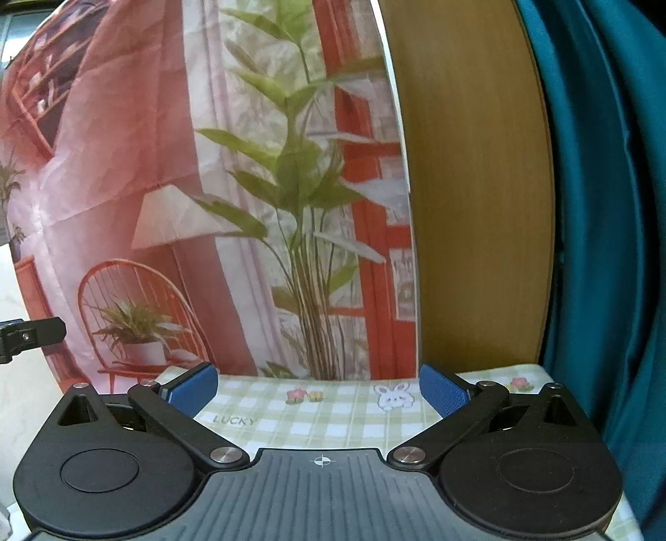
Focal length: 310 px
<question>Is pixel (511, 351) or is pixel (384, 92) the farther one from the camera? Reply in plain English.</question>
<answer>From the camera's viewpoint, the farther of pixel (511, 351) and pixel (384, 92) is pixel (511, 351).</answer>
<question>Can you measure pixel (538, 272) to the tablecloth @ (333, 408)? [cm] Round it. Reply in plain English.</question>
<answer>The distance separating pixel (538, 272) and the tablecloth @ (333, 408) is roughly 52 cm.</answer>
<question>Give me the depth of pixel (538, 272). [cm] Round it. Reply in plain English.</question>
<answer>The depth of pixel (538, 272) is 55 cm.</answer>
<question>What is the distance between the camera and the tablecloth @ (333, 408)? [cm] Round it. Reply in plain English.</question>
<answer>In camera coordinates, the tablecloth @ (333, 408) has a depth of 59 cm.</answer>
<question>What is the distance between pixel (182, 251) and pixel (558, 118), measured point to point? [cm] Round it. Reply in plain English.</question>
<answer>The estimated distance from pixel (558, 118) to pixel (182, 251) is 85 cm.</answer>
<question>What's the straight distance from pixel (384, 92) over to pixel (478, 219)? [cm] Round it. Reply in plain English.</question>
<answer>Going straight from pixel (384, 92) to pixel (478, 219) covers 30 cm.</answer>
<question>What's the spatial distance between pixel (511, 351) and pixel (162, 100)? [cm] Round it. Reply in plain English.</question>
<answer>The real-world distance between pixel (511, 351) and pixel (162, 100) is approximately 97 cm.</answer>
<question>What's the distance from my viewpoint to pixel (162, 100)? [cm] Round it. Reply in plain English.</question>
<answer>The depth of pixel (162, 100) is 52 cm.</answer>
